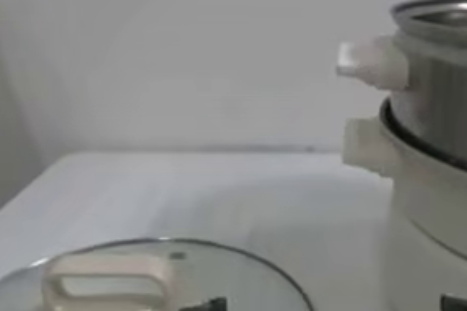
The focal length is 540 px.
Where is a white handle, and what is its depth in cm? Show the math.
Location: (87, 266)
Edge pixels: (43, 286), (173, 286)
Span in the image = 173 - 43 = 130 px
Actual span ~ 8.8 cm
Depth = focal length * actual span / span in the image = 540 * 8.8 / 130 = 36.6 cm
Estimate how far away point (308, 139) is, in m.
0.739
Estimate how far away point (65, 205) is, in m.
0.581
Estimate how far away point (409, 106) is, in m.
0.340
